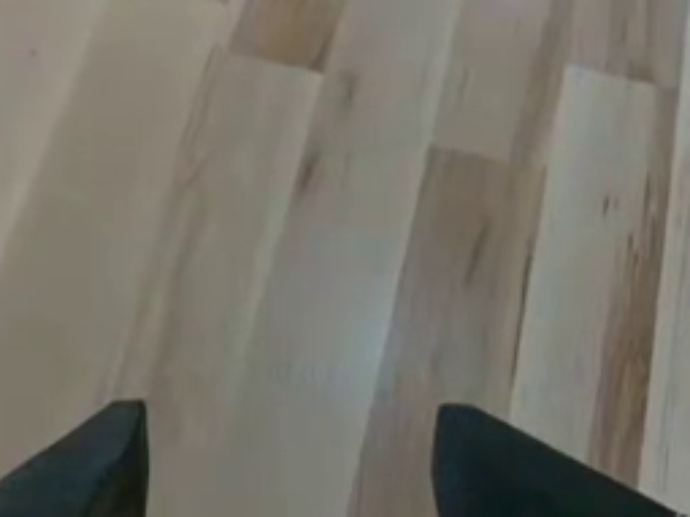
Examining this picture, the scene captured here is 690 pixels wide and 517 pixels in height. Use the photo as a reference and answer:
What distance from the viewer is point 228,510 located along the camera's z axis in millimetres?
273

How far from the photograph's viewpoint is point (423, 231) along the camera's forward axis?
12.50 inches

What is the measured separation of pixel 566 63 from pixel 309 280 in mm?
135

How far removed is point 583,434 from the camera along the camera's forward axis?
0.977 feet

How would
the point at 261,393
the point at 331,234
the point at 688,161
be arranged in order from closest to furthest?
the point at 261,393 → the point at 331,234 → the point at 688,161

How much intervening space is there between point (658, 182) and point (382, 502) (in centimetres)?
15.6

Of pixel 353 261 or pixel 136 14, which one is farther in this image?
pixel 136 14

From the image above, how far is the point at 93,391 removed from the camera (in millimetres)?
280

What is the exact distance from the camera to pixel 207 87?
0.328m

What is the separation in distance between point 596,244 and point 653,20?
0.337 feet

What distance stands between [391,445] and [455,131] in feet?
0.394

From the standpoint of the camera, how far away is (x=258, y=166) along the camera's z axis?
1.046ft

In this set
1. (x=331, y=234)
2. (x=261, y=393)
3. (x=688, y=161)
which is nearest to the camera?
(x=261, y=393)

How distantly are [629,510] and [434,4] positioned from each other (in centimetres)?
30.3

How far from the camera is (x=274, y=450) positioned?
0.924 feet

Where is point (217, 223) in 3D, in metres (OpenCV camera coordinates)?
(-0.046, -0.012, 0.308)

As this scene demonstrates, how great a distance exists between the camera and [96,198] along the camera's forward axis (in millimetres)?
306

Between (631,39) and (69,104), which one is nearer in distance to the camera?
(69,104)

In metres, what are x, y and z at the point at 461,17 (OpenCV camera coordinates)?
(0.044, -0.094, 0.355)

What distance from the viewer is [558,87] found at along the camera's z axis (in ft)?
1.140

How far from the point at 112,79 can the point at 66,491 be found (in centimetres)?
27.2

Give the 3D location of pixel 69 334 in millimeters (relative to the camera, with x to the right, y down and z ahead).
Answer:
(-93, 25, 286)

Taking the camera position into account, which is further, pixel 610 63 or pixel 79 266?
pixel 610 63
